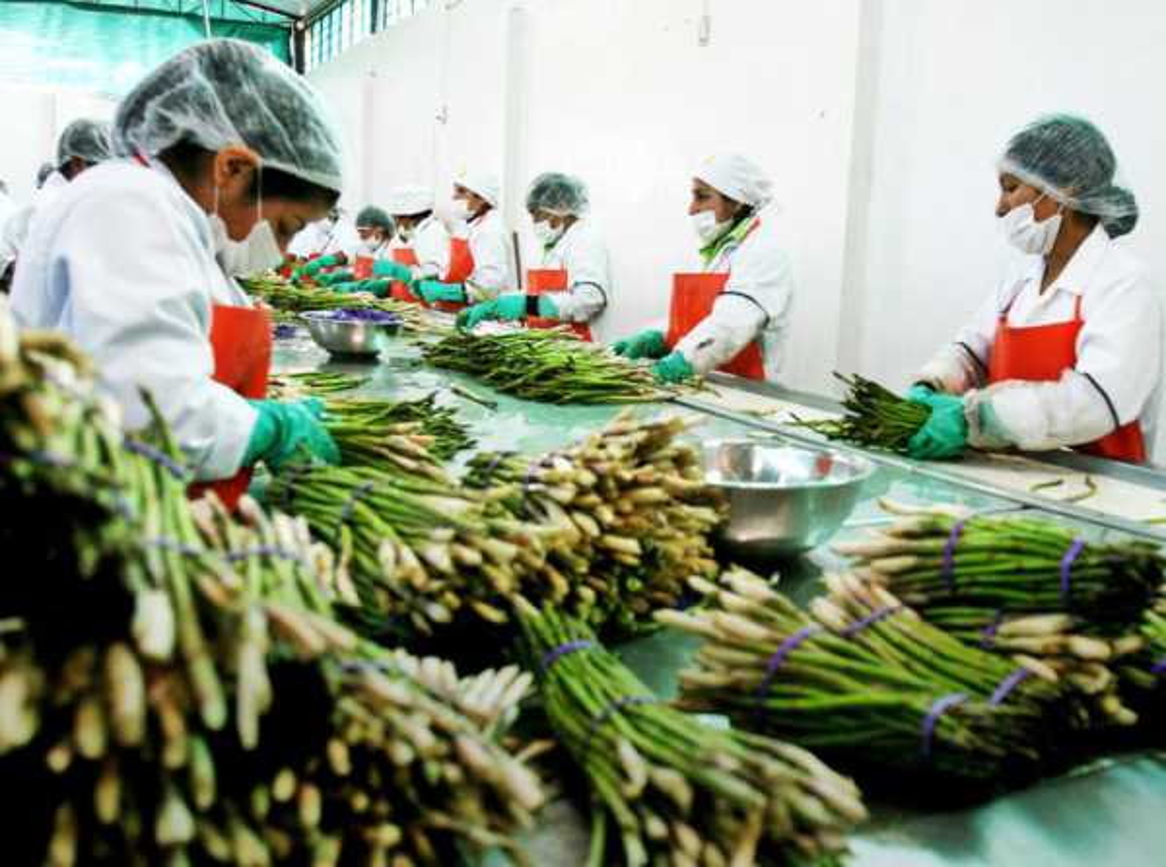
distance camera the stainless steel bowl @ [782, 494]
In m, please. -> That's 1.75 m.
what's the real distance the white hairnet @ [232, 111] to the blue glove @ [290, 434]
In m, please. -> It's about 0.49 m.
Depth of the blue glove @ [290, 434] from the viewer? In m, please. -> Looks like 1.88 m.
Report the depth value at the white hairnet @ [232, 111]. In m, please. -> Roughly 1.99 m from the viewpoint.
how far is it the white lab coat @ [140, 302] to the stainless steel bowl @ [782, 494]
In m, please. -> Roughly 0.85 m in a straight line.
